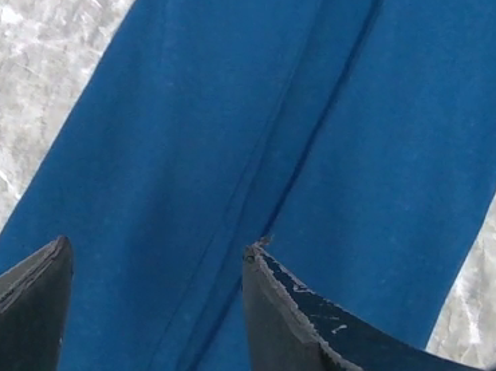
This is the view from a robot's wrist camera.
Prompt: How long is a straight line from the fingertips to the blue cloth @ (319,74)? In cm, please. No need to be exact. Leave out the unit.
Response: 17

